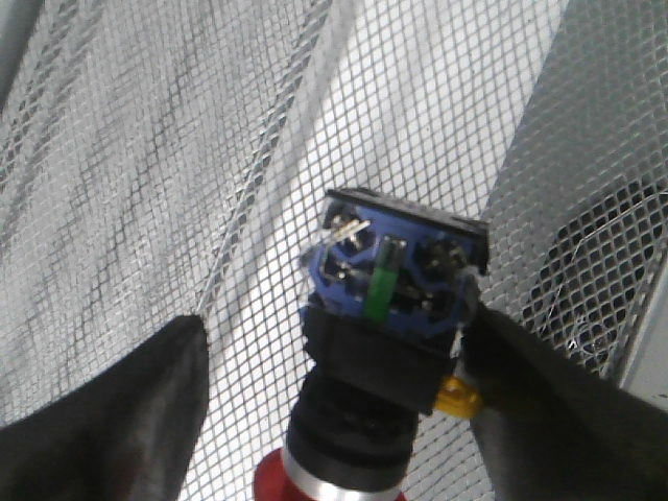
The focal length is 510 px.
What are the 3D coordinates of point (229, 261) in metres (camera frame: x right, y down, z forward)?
(-0.052, 0.017, 0.254)

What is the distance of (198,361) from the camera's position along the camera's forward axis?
10.1cm

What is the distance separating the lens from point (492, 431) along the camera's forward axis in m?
0.102

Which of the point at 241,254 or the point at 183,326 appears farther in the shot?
the point at 241,254

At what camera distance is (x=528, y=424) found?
0.288ft

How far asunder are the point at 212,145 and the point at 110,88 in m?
0.057

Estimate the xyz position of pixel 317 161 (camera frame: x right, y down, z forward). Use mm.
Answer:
(-8, -31, 242)

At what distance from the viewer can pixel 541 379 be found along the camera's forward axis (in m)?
0.084

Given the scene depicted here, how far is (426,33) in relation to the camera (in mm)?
235

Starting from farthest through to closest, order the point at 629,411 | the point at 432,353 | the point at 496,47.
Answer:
1. the point at 496,47
2. the point at 432,353
3. the point at 629,411

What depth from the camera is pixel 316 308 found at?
0.351 ft

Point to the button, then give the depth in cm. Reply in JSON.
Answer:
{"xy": [382, 294], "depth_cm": 10.5}

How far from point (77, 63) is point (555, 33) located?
0.222 metres

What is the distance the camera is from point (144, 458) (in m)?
0.082

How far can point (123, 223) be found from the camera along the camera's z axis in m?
0.248

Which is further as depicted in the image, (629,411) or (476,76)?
(476,76)
